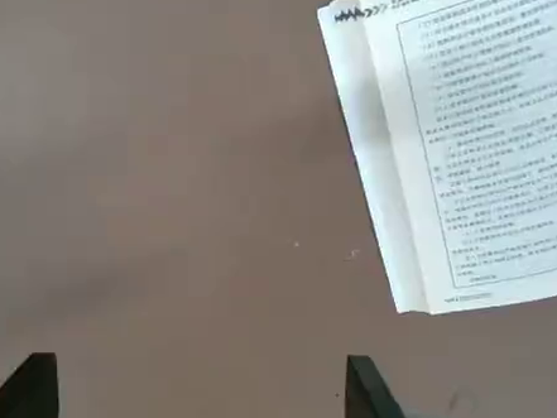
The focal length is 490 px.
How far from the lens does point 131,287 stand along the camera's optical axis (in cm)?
37.0

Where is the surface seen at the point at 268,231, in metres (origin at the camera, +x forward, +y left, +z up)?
(0.366, 0.008, -0.017)

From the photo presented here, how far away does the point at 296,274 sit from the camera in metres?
0.381

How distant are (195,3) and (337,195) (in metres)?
0.164

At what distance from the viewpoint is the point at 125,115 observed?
324mm

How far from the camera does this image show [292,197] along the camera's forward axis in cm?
35.8

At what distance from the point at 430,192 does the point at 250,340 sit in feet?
0.590

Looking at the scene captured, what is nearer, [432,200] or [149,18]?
[149,18]

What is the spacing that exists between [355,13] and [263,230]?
16.0cm

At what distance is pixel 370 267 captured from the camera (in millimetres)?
386

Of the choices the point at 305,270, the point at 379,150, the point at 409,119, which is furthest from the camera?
the point at 305,270

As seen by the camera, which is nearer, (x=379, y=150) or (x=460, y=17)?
(x=460, y=17)

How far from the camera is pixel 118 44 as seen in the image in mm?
308

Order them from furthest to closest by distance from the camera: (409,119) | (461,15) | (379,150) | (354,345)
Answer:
(354,345) > (379,150) > (409,119) > (461,15)

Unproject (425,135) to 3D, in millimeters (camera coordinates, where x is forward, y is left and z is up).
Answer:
(325, -94, 47)

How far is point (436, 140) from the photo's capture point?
1.069 ft

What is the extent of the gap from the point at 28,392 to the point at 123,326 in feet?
0.908

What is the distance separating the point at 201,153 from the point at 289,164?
63mm

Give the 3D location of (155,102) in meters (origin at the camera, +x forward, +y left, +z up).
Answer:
(0.323, 0.083, 0.072)

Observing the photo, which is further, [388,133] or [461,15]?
[388,133]

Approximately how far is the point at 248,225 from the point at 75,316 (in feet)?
0.511

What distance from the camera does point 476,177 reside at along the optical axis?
0.335 m

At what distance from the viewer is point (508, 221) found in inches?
13.68
